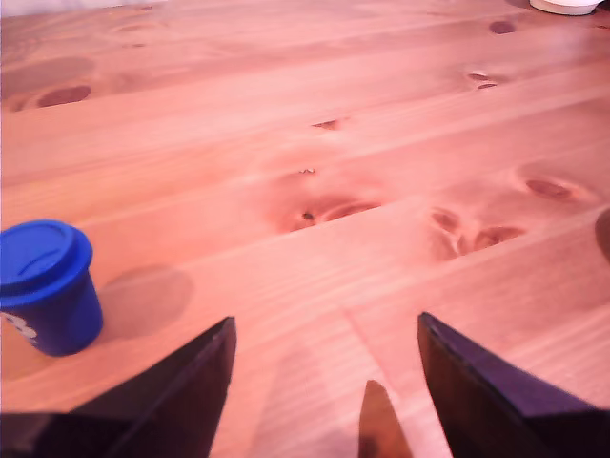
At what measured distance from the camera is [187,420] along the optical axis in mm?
98

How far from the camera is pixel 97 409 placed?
0.082m

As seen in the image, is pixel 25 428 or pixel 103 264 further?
pixel 103 264

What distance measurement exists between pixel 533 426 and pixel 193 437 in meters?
0.072

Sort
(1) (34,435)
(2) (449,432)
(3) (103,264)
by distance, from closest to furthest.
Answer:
(1) (34,435), (2) (449,432), (3) (103,264)

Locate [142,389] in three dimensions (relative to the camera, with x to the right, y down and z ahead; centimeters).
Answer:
(-3.3, 3.3, 9.0)

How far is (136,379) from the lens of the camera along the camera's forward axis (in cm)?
9.5

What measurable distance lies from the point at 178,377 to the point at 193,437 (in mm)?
17

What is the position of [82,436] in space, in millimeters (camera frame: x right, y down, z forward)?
(-32, 30, 63)

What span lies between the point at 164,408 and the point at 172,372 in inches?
0.42

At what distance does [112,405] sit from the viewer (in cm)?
8.3

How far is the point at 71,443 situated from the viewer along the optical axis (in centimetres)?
6.1

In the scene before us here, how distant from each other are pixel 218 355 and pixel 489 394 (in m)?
0.066

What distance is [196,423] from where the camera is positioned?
0.103 metres

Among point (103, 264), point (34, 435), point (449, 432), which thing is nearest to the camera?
point (34, 435)

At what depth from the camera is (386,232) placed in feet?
0.802

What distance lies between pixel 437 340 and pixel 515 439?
0.034 metres

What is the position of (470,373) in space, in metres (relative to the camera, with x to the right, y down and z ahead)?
(0.036, 0.032, 0.095)

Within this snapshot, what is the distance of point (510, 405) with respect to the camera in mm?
81

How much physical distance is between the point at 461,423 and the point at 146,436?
0.069 m

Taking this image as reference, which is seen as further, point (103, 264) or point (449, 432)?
point (103, 264)

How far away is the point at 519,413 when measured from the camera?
7.8 centimetres
